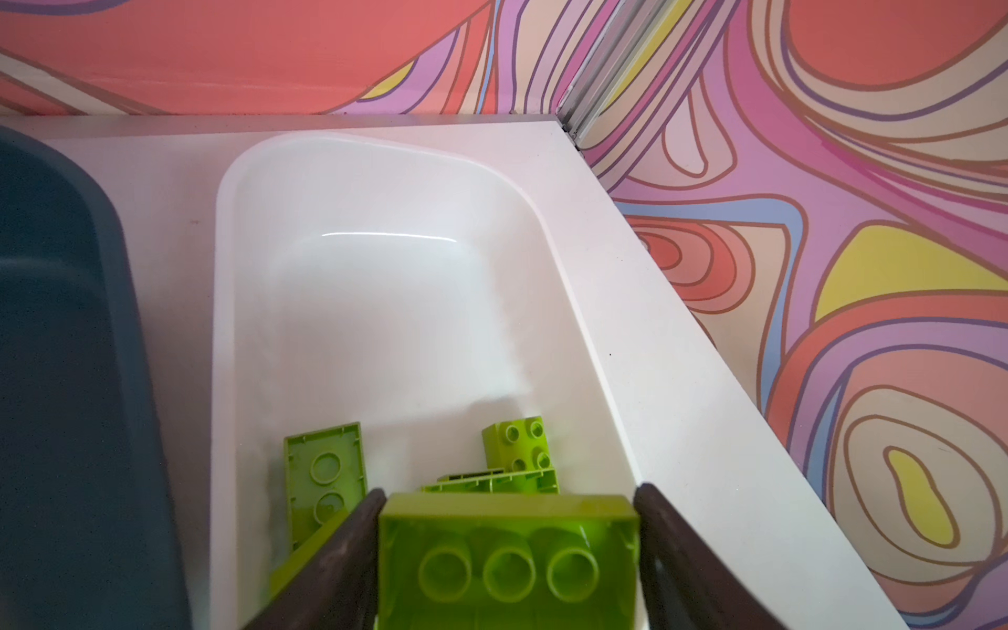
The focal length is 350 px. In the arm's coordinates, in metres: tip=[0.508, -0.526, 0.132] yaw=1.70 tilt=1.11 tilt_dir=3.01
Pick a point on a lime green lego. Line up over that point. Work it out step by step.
Lime green lego: at (507, 562)
Spot straight below the gripper: (504, 513)
Gap right in the picture ≈ -0.005 m
Gap up in the picture ≈ -0.009 m
Picture right, in the arm's axes = (cos(yaw), sin(yaw)) = (cos(1.70), sin(1.70)) = (-0.129, 0.992)
Picture up, in the arm's axes = (-sin(yaw), cos(yaw)) = (-0.992, -0.129)
Move = gap right × picture right + gap up × picture up = -0.005 × (-0.129, 0.992) + (-0.009) × (-0.992, -0.129) = (0.010, -0.004) m
New position = tip + move = (0.508, -0.526) + (0.010, -0.004) = (0.518, -0.530) m
Distance to move = √(0.010² + (-0.004)²) = 0.011 m
Lined up already (within 0.02 m)? 0.011 < 0.02, so yes
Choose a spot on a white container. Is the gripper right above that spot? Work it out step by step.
White container: at (223, 275)
Spot straight below the gripper: (504, 513)
Gap right in the picture ≈ -0.092 m
Gap up in the picture ≈ 0.071 m
Picture right, in the arm's axes = (cos(yaw), sin(yaw)) = (cos(1.70), sin(1.70)) = (-0.129, 0.992)
Picture up, in the arm's axes = (-sin(yaw), cos(yaw)) = (-0.992, -0.129)
Move = gap right × picture right + gap up × picture up = -0.092 × (-0.129, 0.992) + 0.071 × (-0.992, -0.129) = (-0.059, -0.100) m
New position = tip + move = (0.508, -0.526) + (-0.059, -0.100) = (0.449, -0.626) m
Distance to move = √((-0.059)² + (-0.100)²) = 0.116 m
Lined up (within 0.02 m)? 0.116 ≥ 0.02, so no
